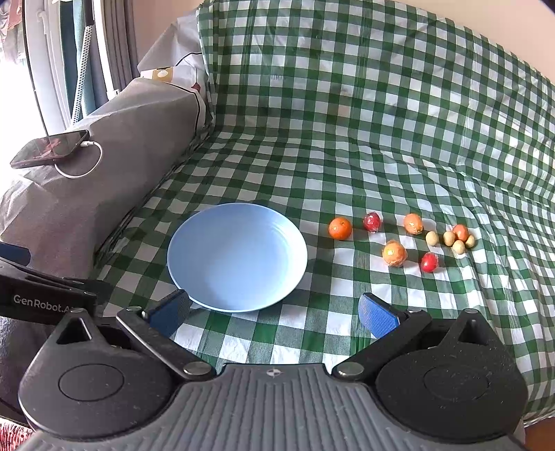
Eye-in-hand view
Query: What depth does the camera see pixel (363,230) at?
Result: I'd say 437 millimetres.
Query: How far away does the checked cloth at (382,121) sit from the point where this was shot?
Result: Looks like 600 millimetres.
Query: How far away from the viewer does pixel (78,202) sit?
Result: 284 millimetres, roughly.
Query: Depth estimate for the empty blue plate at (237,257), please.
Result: Its depth is about 377 millimetres.
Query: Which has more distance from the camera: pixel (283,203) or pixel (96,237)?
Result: Pixel (283,203) lies farther out.
